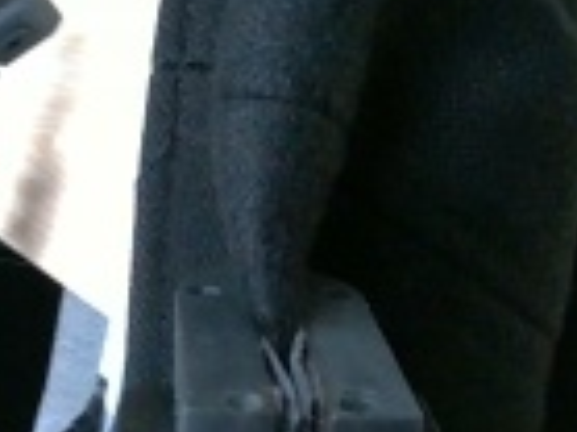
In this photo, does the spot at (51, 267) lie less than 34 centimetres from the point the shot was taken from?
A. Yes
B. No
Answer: B. No
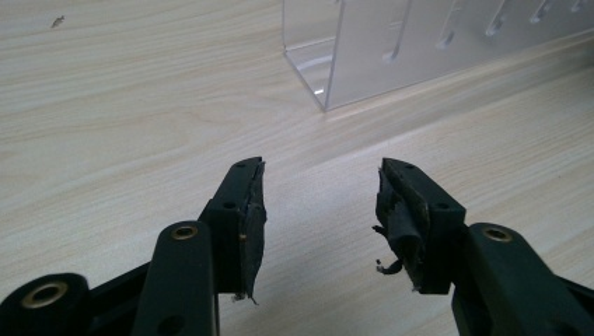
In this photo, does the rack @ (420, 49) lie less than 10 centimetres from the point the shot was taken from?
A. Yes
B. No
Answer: B. No
